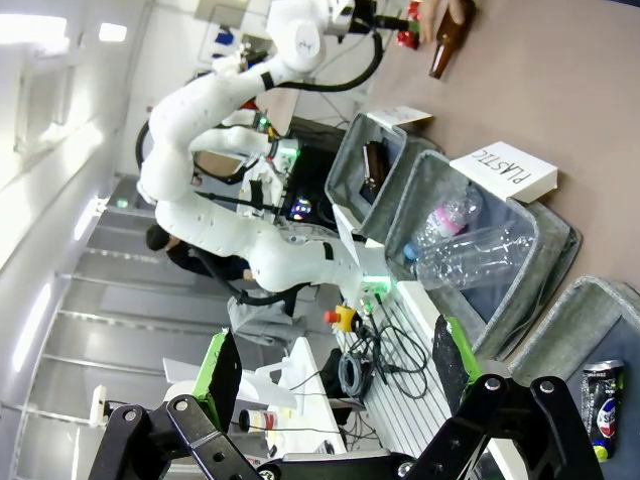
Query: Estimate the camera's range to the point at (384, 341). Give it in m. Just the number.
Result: 0.974
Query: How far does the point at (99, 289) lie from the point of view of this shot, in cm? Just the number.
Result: 330.1
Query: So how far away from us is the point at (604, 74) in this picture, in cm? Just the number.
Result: 34.9
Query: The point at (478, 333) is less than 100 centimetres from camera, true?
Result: yep
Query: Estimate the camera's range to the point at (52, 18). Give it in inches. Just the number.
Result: 71.5
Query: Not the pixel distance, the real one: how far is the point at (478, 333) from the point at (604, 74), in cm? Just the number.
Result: 42.3
